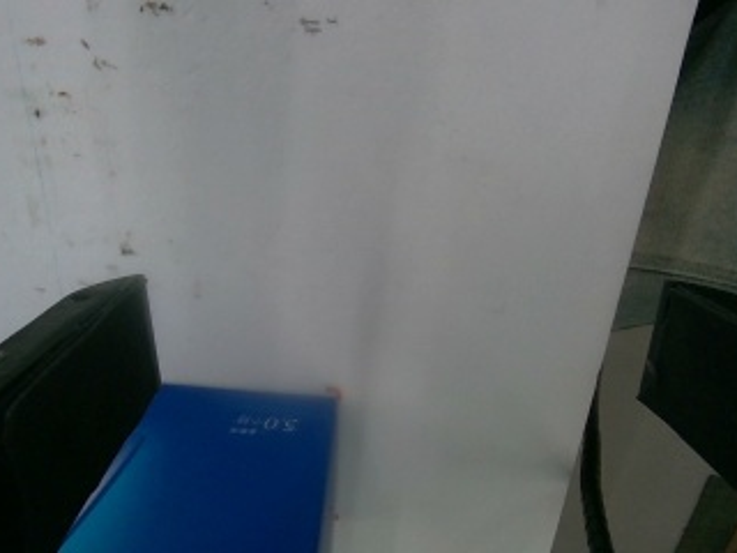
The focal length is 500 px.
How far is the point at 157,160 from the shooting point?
0.785ft

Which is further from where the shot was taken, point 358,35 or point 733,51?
point 733,51

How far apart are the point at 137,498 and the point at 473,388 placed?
0.178 m

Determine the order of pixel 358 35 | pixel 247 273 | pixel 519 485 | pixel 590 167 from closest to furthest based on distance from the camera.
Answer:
pixel 358 35, pixel 590 167, pixel 247 273, pixel 519 485

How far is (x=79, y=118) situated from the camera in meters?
0.232

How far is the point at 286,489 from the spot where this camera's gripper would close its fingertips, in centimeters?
14.2

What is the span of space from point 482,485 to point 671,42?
0.254 m

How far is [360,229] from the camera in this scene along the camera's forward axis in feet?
0.824

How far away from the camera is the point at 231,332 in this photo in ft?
0.896

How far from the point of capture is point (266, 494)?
215 millimetres

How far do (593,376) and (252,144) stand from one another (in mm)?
220

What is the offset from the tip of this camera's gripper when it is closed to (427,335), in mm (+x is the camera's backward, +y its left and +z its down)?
(-158, -27, 24)

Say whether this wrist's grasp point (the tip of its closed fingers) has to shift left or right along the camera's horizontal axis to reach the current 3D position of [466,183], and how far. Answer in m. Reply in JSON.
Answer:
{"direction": "right", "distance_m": 0.042}

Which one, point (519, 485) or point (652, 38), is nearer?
point (652, 38)

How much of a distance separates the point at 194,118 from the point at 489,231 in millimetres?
152

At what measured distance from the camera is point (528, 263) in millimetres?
257

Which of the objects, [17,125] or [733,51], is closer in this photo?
[17,125]

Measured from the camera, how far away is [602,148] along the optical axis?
9.32 inches

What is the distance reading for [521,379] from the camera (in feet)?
0.925

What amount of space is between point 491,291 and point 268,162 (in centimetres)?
13.1

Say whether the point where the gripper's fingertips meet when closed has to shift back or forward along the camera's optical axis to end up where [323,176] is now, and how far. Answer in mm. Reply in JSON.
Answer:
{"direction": "forward", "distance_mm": 128}

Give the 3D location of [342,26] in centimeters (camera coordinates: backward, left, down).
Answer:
(-21.8, 1.2, -11.0)

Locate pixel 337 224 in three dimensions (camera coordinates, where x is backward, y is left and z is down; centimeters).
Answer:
(-25.1, 1.6, -2.6)

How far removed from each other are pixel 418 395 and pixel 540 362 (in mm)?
69

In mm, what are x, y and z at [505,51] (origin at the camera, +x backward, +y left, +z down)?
(-222, -60, -99)

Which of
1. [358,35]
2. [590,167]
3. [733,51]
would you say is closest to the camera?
[358,35]

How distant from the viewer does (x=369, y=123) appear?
0.233m
